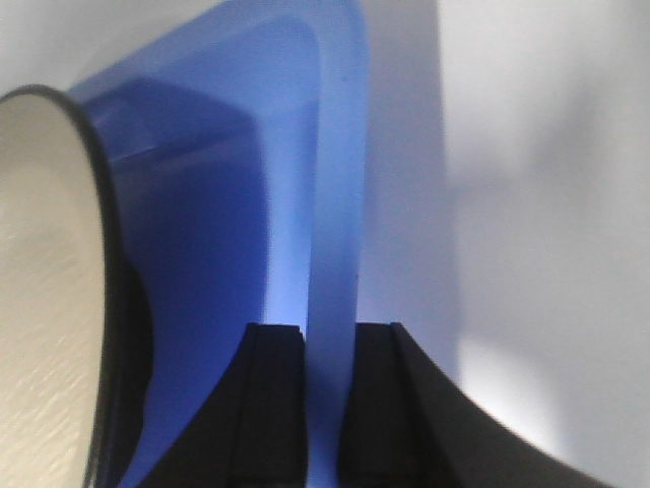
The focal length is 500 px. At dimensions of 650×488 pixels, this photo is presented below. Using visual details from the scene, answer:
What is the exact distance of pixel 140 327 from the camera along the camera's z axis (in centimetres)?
21.1

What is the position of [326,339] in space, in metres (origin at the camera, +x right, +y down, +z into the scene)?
(0.000, 0.021, 0.094)

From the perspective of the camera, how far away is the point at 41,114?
6.31 inches

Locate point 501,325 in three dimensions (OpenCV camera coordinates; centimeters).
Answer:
(5.3, 3.0, 15.2)

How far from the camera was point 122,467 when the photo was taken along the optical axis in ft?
0.42

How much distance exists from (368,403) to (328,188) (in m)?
0.05

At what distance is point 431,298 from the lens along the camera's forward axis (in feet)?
0.53

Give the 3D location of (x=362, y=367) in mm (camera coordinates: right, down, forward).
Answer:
(7, 25, 91)

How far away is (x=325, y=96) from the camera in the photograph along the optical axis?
118mm

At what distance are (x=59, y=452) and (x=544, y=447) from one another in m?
0.16

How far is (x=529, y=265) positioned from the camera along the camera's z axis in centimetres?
14.9

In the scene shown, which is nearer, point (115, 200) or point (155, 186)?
point (115, 200)

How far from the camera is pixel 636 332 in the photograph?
0.432ft

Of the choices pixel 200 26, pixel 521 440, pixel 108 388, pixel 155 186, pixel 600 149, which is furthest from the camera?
pixel 155 186

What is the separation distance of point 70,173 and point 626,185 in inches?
6.63

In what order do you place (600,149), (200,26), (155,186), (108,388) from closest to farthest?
(108,388) < (600,149) < (200,26) < (155,186)

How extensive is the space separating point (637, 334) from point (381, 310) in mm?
72

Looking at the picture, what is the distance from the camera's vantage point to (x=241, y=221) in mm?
206

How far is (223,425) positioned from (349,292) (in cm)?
3.7

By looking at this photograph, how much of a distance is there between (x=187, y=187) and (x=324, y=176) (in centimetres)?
13.0

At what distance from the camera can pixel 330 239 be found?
0.11m

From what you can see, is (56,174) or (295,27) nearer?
(295,27)
